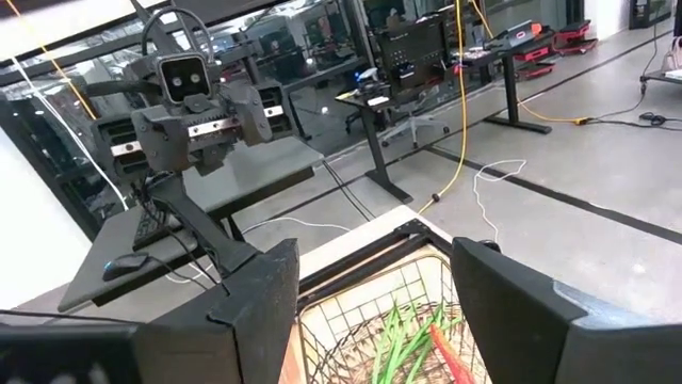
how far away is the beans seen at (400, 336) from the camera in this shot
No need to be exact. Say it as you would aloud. Five hundred thirty-seven millimetres.
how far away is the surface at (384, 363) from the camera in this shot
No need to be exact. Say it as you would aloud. Five hundred six millimetres.
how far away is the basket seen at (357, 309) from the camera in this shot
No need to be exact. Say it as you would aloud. Six hundred twenty-four millimetres.
